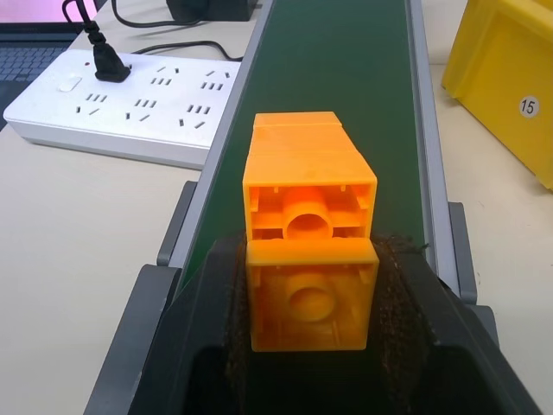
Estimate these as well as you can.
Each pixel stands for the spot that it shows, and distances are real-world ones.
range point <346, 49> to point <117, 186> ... 17.5 cm.
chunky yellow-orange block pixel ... <310, 260>
